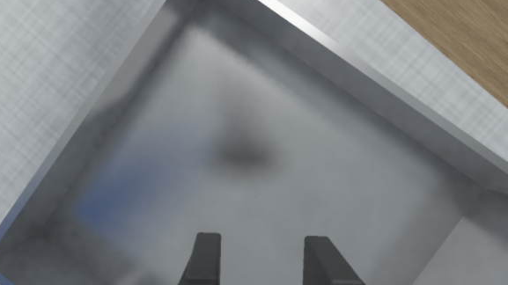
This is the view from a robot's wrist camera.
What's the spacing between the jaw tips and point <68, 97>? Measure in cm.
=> about 18.9 centimeters
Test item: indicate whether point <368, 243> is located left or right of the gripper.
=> right
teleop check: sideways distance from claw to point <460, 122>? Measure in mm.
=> 146 millimeters to the right
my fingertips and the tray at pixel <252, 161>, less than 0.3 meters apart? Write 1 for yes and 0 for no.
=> 1
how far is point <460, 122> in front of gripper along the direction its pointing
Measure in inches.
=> about 5.0 inches
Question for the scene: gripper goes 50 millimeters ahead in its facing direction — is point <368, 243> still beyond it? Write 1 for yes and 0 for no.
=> 1
